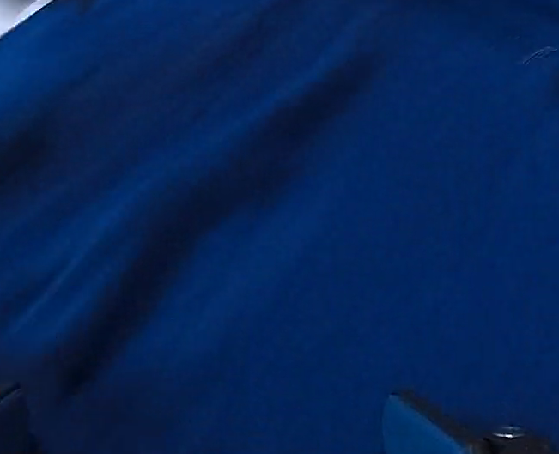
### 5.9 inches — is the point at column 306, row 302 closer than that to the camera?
no

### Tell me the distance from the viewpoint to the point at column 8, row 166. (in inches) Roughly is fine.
11

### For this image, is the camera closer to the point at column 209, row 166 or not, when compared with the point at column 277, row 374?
no

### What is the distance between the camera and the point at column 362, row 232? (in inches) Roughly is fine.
9

